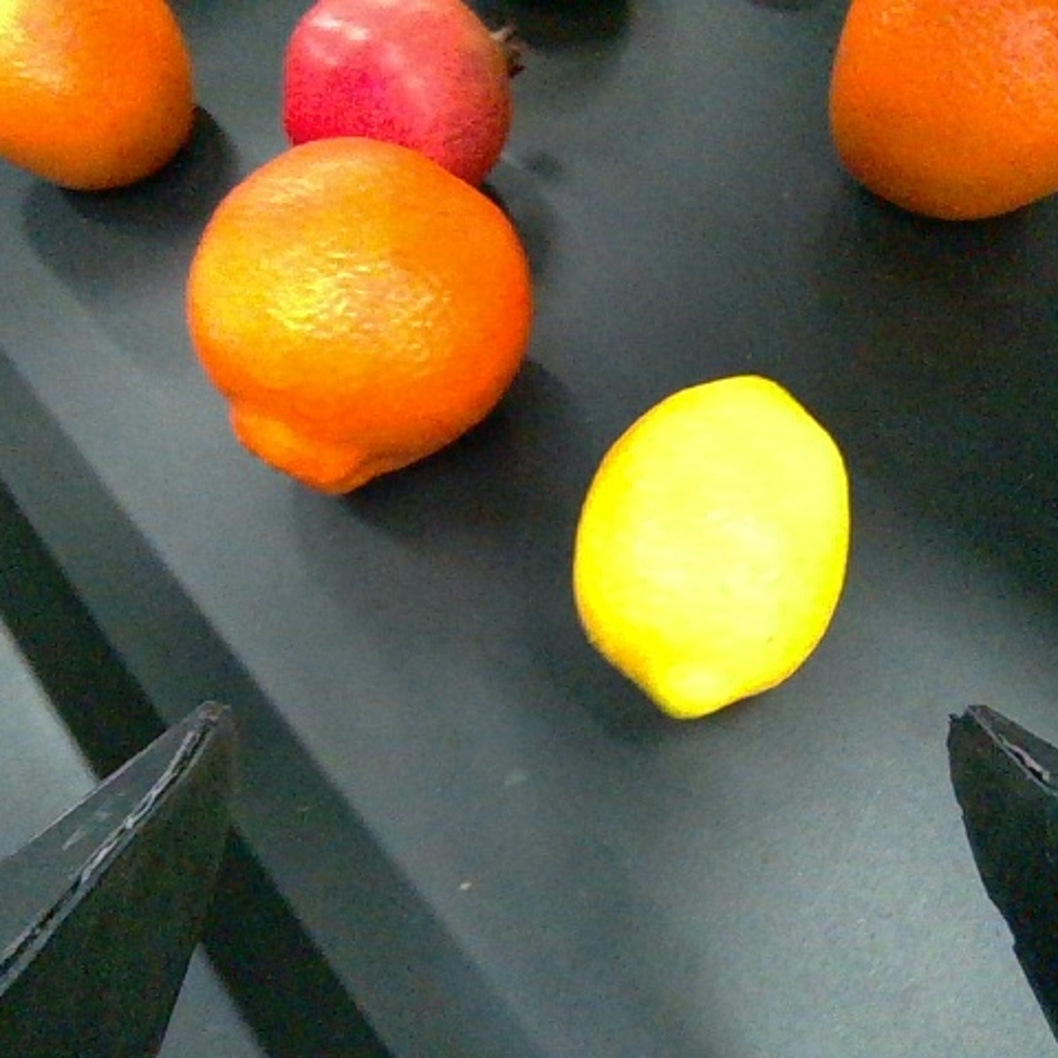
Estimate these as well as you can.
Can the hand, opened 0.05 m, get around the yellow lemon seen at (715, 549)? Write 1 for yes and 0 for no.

0

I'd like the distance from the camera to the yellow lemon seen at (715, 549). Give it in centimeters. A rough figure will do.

~19 cm

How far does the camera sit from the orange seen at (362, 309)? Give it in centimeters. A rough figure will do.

~22 cm

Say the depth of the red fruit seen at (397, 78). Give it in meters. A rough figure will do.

~0.29 m

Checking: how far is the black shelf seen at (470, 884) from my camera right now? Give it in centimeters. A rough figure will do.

~22 cm

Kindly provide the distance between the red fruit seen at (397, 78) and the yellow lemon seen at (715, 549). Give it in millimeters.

~199 mm

